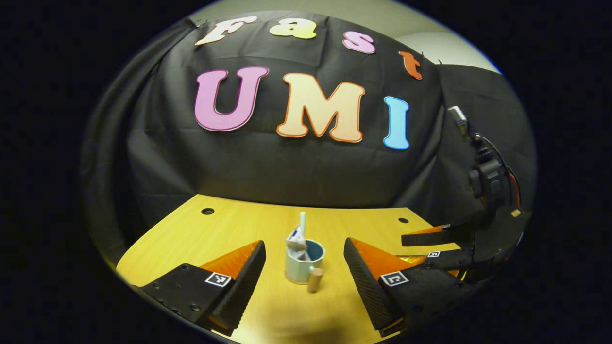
Depth check: which is nearer the camera, the pale blue ceramic cup at pixel <301, 265> or the yellow wooden table at pixel <238, 231>? Answer in JSON. -> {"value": "pale blue ceramic cup"}
I'm wondering how far the pale blue ceramic cup at pixel <301, 265> is from the yellow wooden table at pixel <238, 231>. Measure in inches. Answer in JSON. -> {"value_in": 11.1}
Camera distance of the point at <360, 100> in inches? Answer in JSON. -> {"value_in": 21.6}
Find the distance between the point at <205, 240> and the camera. Measure in inches. Answer in JSON. -> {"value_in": 13.2}
